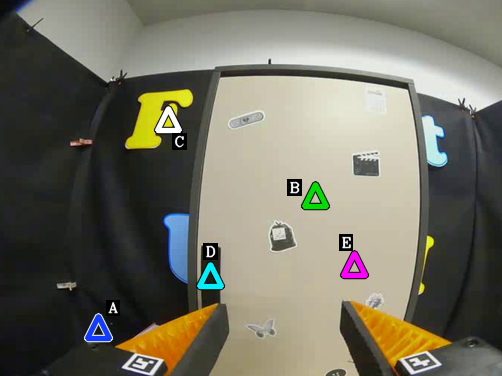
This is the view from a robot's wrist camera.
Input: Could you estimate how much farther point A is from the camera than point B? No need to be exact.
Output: Roughly 43cm.
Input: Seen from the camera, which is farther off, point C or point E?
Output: My answer is point C.
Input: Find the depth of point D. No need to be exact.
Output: I'd say 34cm.
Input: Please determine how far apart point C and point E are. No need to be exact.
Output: About 89cm, straight-line.
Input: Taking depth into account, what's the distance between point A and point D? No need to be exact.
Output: My estimate is 95cm.
